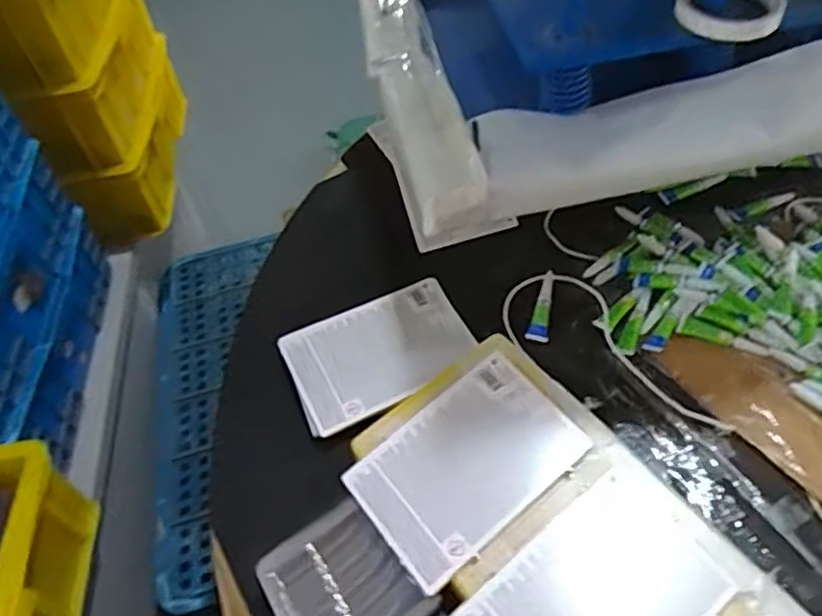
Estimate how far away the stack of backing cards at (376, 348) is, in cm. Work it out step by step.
Edge pixels: (298, 395), (464, 322)
Actual size ~ 17.4 cm
Apparent size = sqrt((464 - 298)**2 + (395 - 322)**2) = 181 px
Focal length ~ 680 px
Depth = focal length * actual size / apparent size = 680 * 17.4 / 181 = 65.4 cm
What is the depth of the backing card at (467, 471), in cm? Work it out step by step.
Edge pixels: (379, 534), (546, 378)
Actual size ~ 18.3 cm
Apparent size = sqrt((546 - 379)**2 + (534 - 378)**2) = 229 px
Depth = focal length * actual size / apparent size = 680 * 18.3 / 229 = 54.3 cm
